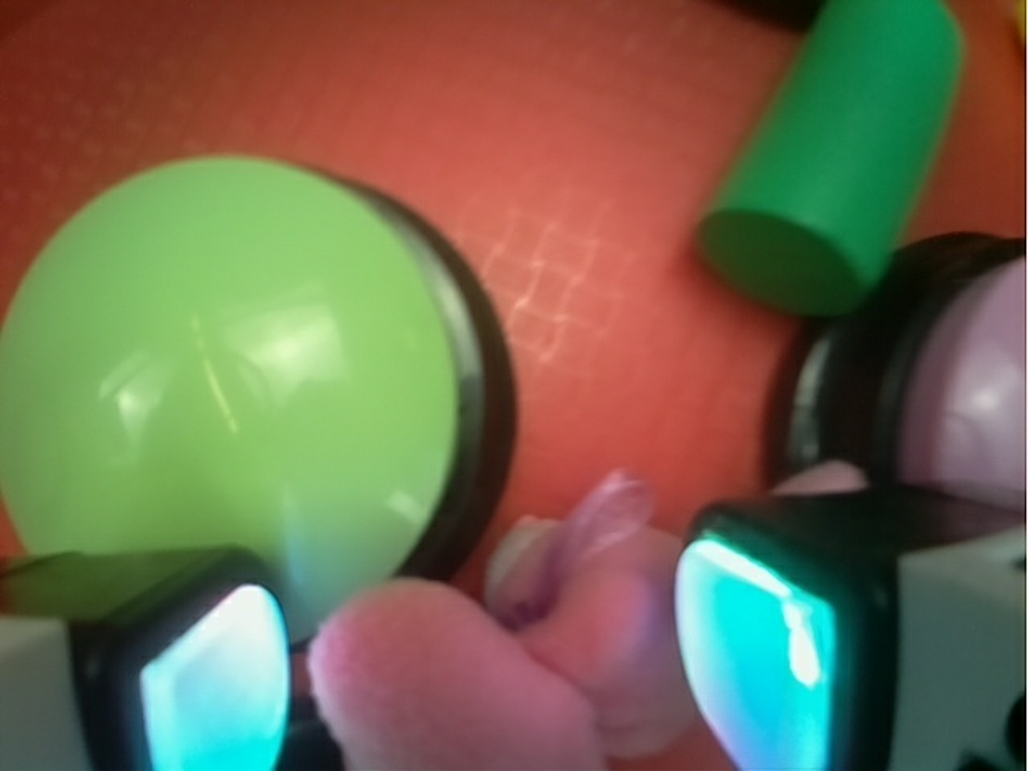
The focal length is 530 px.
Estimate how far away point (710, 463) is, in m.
0.099
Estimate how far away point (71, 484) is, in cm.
6.9
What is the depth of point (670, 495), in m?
0.099
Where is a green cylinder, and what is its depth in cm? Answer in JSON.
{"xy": [844, 155], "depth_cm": 7.7}
